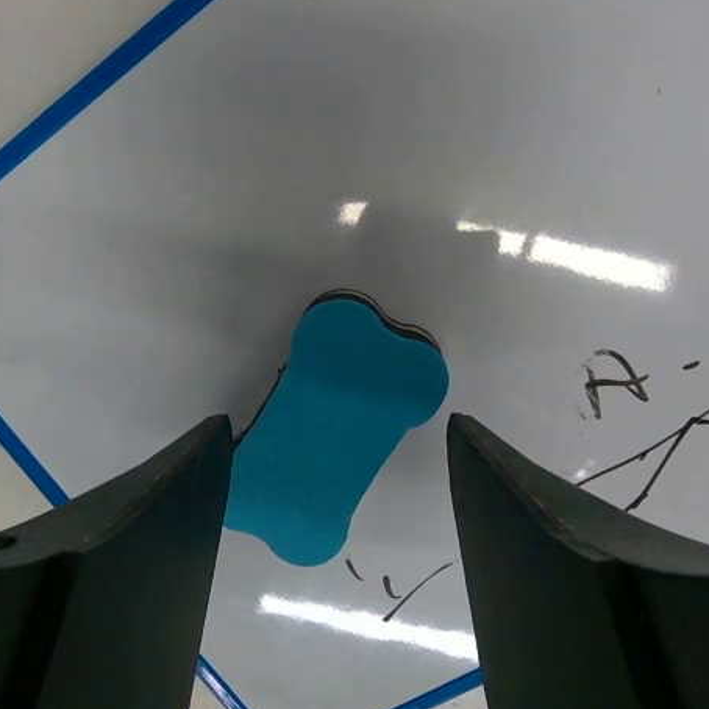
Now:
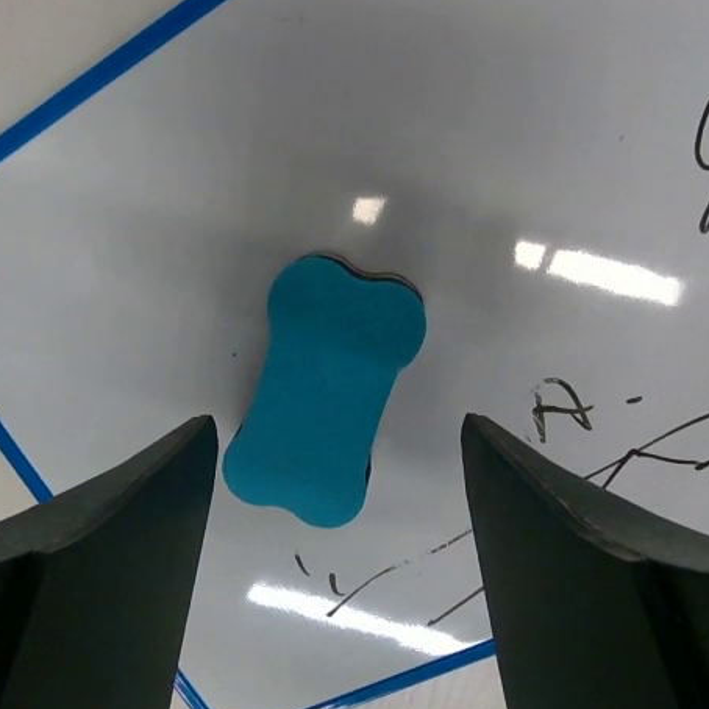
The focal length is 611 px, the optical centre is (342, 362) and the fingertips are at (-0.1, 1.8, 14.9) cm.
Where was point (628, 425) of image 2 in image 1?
[686, 392]
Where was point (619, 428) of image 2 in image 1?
[676, 397]
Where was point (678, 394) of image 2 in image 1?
out of view
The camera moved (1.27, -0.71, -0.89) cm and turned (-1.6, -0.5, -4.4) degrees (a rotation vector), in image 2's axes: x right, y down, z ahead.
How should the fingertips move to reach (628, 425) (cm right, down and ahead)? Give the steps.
In image 1: (686, 392)
Lens distortion: small
With the camera's turn undone = (686, 392) rotated by (1.6, 0.5, 4.4) degrees = (690, 402)
Disparity in x = 690 - 628 = 62 px
Pixels from centre = 690 - 342 = 348 px
Depth = (focal length · move right - pixels from centre · move ahead) / disparity = (611 · 1.27 - 348 · (-0.89)) / 62 = (775.97 - (-309.72)) / 62 = 1085.69 / 62 = 17.5 cm
Right of the camera = (x - centre x) · depth / focal length = (628 - 342) · 17.5 / 611 = 8.2 cm
Down from the camera = (y - centre y) · depth / focal length = (425 - 362) · 17.5 / 611 = 1.8 cm
From the fingertips = (right, down, depth) - fingertips = (8.2, 1.8, 17.5) - (-0.1, 1.8, 14.9) = (8.3, 0.0, 2.6) cm
Between the fingers? no
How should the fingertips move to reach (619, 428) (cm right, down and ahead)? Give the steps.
In image 1: (676, 397)
Lens distortion: small
With the camera's turn undone = (676, 397) rotated by (1.6, 0.5, 4.4) degrees = (679, 406)
Disparity in x = 679 - 619 = 60 px
Pixels from centre = 679 - 342 = 337 px
Depth = (focal length · move right - pixels from centre · move ahead) / disparity = (611 · 1.27 - 337 · (-0.89)) / 60 = (775.97 - (-299.93)) / 60 = 1075.9 / 60 = 17.9 cm
Right of the camera = (x - centre x) · depth / focal length = (619 - 342) · 17.9 / 611 = 8.1 cm
Down from the camera = (y - centre y) · depth / focal length = (428 - 362) · 17.9 / 611 = 1.9 cm
From the fingertips = (right, down, depth) - fingertips = (8.1, 1.9, 17.9) - (-0.1, 1.8, 14.9) = (8.2, 0.1, 3.0) cm
Between the fingers? no
